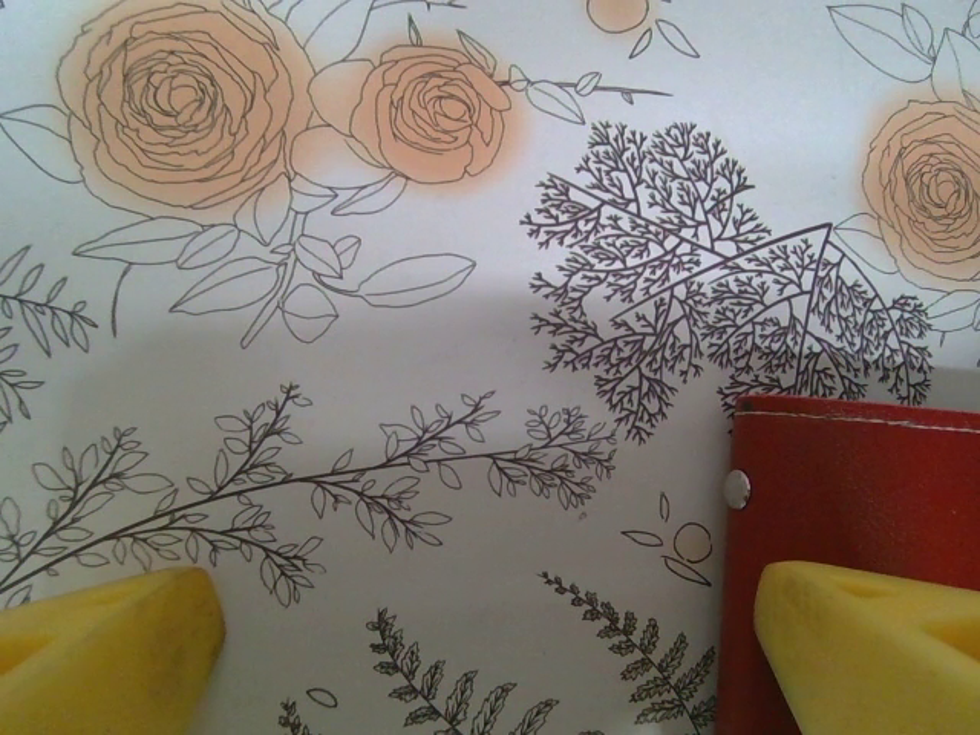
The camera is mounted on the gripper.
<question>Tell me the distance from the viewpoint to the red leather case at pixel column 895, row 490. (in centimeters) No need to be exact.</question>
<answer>9</answer>
